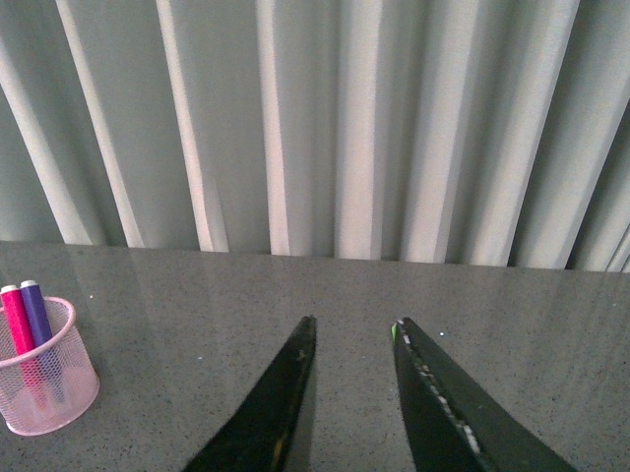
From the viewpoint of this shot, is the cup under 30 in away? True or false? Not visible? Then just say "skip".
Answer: True.
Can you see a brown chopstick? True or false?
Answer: False.
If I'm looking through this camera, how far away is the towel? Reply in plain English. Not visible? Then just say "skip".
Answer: skip
